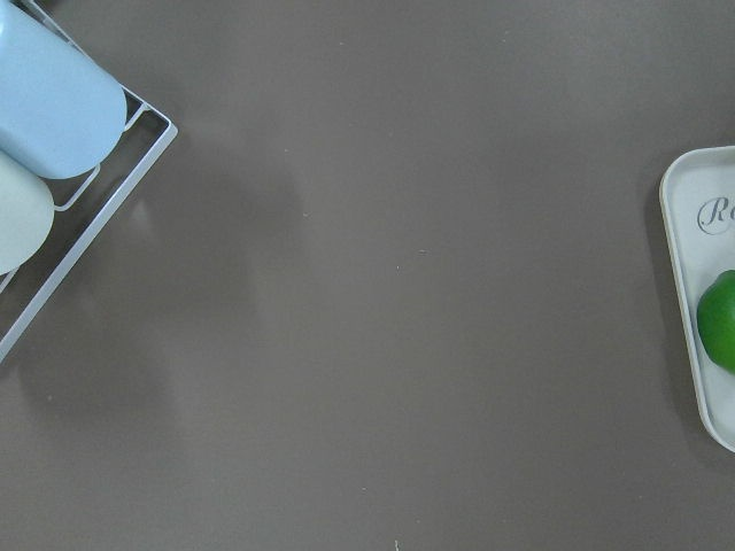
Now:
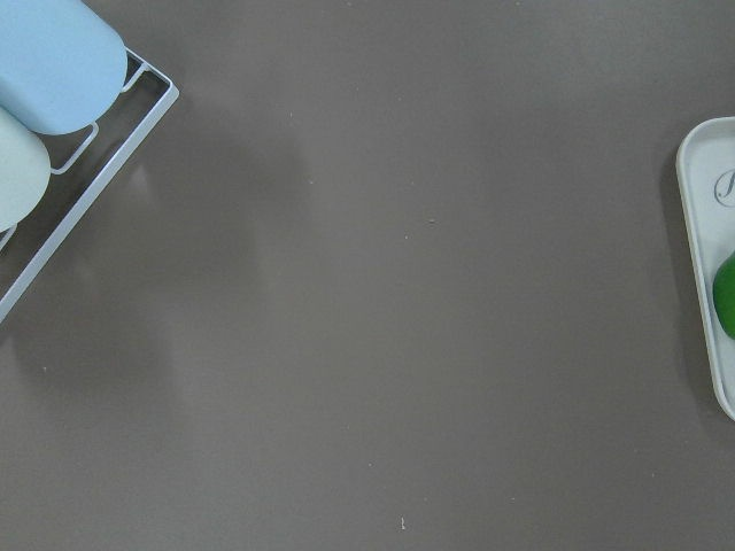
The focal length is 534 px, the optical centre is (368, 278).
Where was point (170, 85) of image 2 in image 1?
[169, 124]
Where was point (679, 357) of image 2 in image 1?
[664, 382]
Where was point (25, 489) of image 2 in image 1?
[31, 515]
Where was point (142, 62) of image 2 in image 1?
[142, 102]
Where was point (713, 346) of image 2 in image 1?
[698, 370]
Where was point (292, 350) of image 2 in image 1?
[287, 378]
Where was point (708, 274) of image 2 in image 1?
[691, 301]
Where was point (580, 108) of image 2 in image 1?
[565, 140]
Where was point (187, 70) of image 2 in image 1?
[185, 109]
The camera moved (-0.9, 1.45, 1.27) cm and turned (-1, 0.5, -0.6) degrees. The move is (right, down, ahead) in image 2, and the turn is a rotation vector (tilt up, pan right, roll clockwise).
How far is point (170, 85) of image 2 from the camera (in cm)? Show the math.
Same point in image 1: (169, 124)
Lens distortion: small
Corrected for the turn = (169, 124) rotated by (1, -0.5, 0.6) degrees = (164, 111)
Disparity in y = 111 - 85 = 26 px
Pixels from centre = 111 - 278 = -167 px
Depth = (focal length * move down - pixels from centre * move ahead) / disparity = (534 * 1.45 - (-167) * 1.27) / 26 = (774.3 - (-212.09)) / 26 = 986.39 / 26 = 37.9 cm
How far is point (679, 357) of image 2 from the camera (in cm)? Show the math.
Same point in image 1: (664, 382)
Lens distortion: small
Corrected for the turn = (664, 382) rotated by (1, -0.5, 0.6) degrees = (656, 375)
Disparity in x = 656 - 679 = -23 px
Pixels from centre = 656 - 368 = 288 px
Depth = (focal length * move right - pixels from centre * move ahead) / disparity = (534 * (-0.9) - 288 * 1.27) / (-23) = (-480.6 - 365.76) / (-23) = -846.36 / (-23) = 36.8 cm
